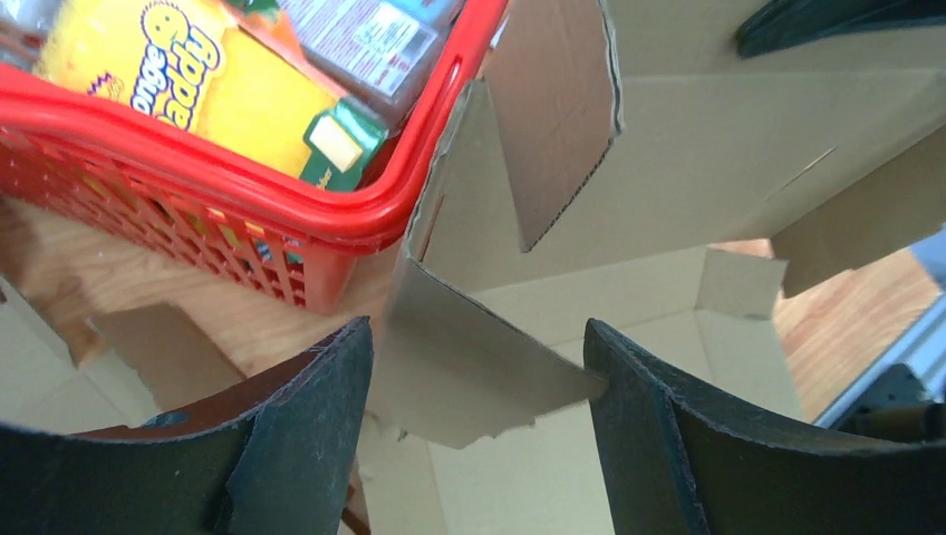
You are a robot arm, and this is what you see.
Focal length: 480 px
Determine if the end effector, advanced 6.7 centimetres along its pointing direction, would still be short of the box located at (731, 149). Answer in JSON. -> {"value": true}
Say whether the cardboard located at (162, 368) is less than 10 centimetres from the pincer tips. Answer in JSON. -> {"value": false}
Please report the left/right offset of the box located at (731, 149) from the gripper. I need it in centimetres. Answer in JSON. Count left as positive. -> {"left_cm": -12.9}
